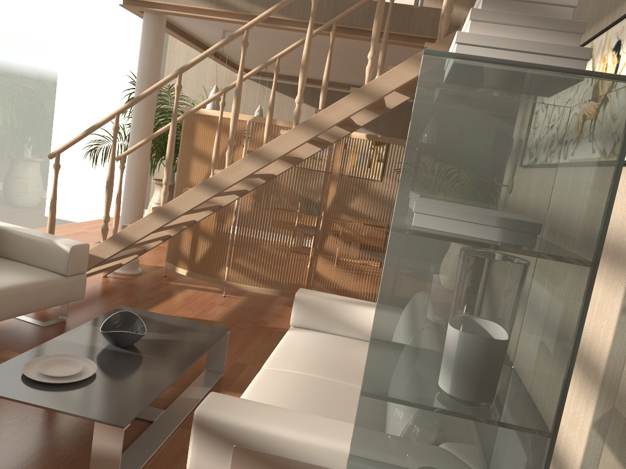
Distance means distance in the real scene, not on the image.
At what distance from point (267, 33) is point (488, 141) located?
4745 millimetres

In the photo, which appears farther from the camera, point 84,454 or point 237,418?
point 84,454

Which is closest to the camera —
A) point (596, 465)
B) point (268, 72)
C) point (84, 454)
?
point (596, 465)

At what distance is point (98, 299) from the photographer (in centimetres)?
429

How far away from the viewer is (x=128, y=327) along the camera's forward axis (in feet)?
9.34

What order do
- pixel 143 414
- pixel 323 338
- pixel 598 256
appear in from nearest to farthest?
pixel 598 256 → pixel 143 414 → pixel 323 338

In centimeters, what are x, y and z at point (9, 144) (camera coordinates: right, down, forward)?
(-323, -96, 578)

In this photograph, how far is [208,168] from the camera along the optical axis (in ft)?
16.0

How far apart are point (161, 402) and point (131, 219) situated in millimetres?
2663

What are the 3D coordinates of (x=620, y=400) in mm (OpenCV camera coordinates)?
(758, 411, 1338)

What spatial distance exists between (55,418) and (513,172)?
7.93 feet

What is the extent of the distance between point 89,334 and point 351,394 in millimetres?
1399

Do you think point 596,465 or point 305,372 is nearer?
point 596,465

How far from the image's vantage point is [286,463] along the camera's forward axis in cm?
160

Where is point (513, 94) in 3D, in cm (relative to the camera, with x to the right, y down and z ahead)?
(34, -24, 92)

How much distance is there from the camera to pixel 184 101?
8340 millimetres

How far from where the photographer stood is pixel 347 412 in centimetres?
218

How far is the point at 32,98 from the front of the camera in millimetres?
6000

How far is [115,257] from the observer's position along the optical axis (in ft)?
14.3

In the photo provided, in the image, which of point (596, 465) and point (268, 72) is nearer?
point (596, 465)

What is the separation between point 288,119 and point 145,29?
135 inches

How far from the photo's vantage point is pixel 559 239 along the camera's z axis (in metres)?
0.94

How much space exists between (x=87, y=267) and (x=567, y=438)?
3.06m
